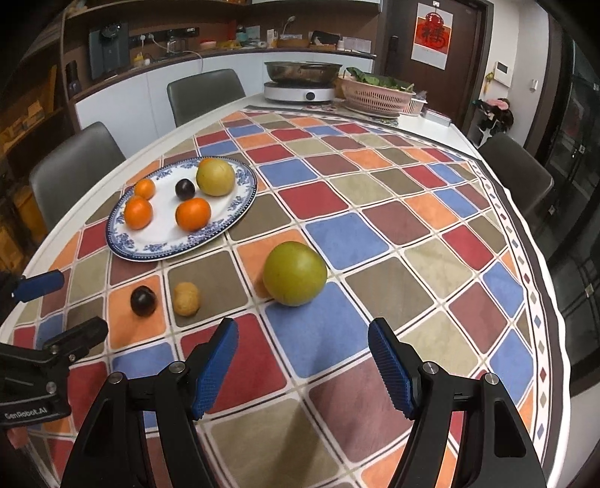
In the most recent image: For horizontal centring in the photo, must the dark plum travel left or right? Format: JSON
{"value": "right"}

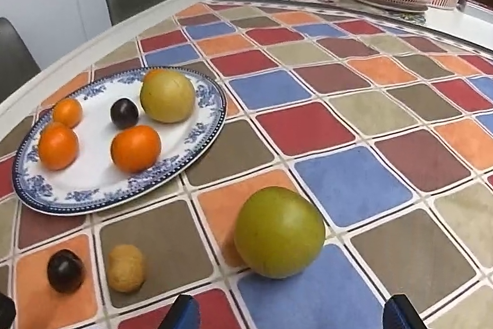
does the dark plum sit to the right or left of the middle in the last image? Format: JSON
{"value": "left"}

